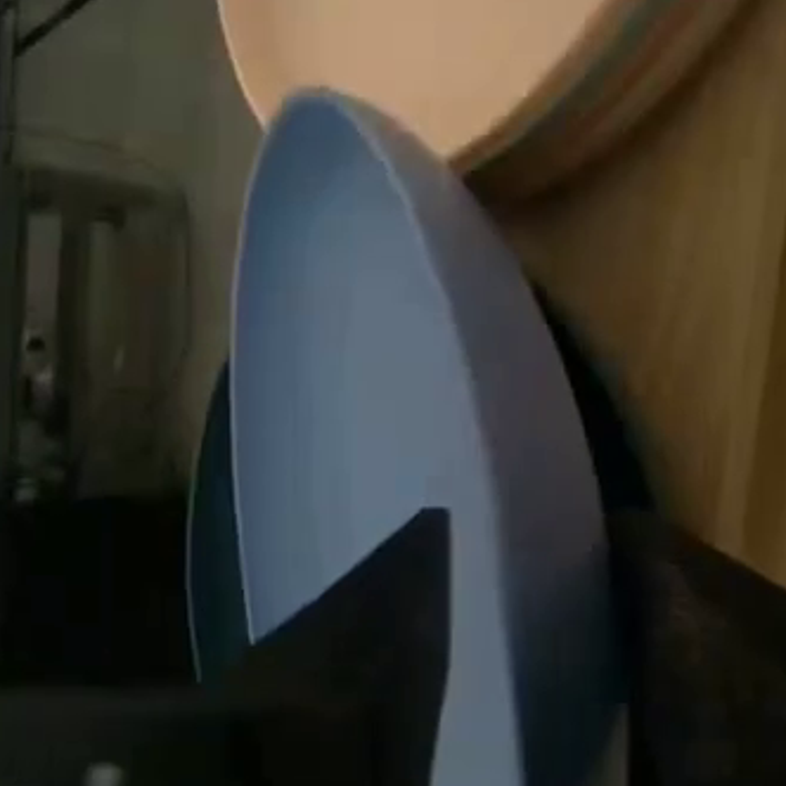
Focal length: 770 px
**Question:** Does reaching the peach-orange plate at column 458, row 53 mean moving the hand left or right?
**Answer:** left

**Question:** How far past the fingertips, in the pointing direction, is the peach-orange plate at column 458, row 53 in cm? Digits only.
**Answer:** 11.7

